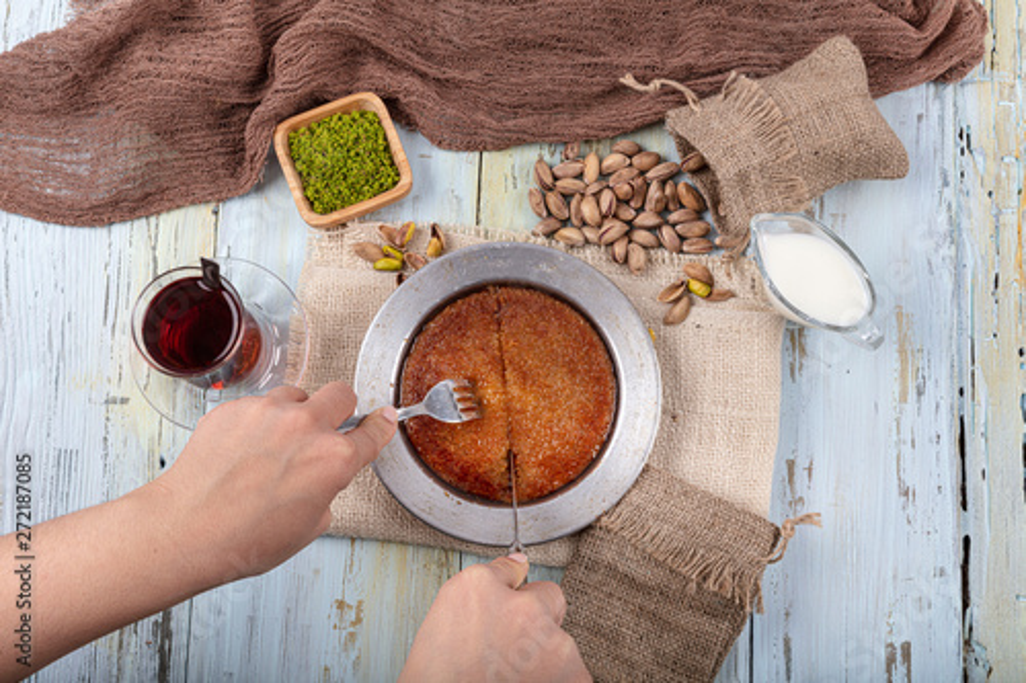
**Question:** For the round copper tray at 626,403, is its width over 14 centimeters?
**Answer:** Yes

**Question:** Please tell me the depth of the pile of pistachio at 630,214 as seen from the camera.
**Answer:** The depth is 68 centimeters.

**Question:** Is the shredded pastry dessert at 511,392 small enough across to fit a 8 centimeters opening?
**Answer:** No

